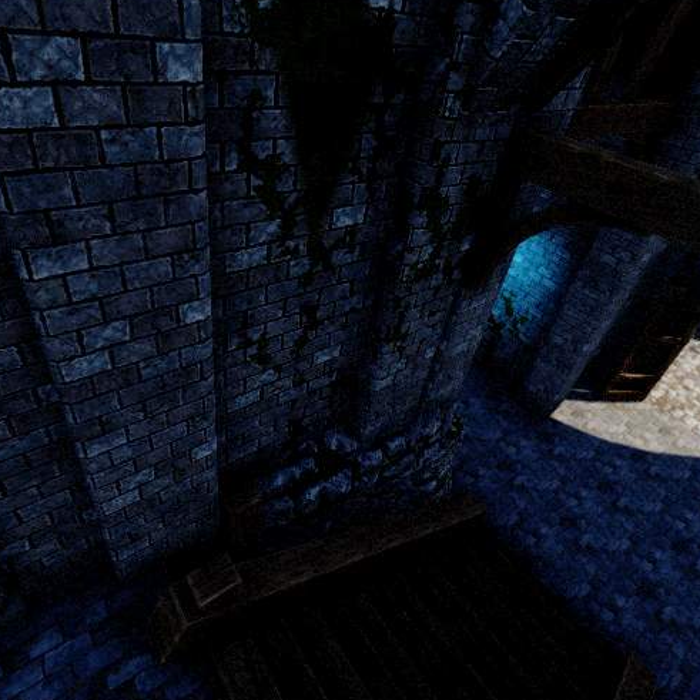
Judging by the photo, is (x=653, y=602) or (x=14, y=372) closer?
(x=14, y=372)

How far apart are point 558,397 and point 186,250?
33.5ft

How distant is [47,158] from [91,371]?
1.32m

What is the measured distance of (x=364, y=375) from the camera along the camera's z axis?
531 cm

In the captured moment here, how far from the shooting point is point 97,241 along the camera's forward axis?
235cm

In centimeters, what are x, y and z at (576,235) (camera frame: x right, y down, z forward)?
(465, -238, 954)

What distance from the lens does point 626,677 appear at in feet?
21.5

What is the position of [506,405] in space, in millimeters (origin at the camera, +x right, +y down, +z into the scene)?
(3859, 1336, 11653)

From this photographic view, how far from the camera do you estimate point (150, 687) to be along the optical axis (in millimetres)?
3873

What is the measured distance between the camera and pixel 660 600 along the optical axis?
27.8ft

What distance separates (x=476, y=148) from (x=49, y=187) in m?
3.25

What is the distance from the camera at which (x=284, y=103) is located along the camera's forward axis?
2849 mm

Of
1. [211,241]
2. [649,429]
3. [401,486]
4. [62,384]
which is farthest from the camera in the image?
[649,429]

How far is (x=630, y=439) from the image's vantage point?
1142 centimetres

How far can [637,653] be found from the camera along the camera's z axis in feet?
25.4

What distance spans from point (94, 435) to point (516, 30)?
3.99 meters

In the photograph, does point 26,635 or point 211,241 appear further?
point 26,635

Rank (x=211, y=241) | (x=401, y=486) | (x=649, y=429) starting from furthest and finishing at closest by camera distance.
1. (x=649, y=429)
2. (x=401, y=486)
3. (x=211, y=241)

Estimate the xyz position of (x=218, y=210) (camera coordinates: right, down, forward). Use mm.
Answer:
(-898, -958, 3011)

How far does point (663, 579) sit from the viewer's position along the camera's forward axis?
8.79 meters

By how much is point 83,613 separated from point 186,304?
3.24 m

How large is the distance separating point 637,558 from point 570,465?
2.03 meters

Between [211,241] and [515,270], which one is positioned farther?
[515,270]
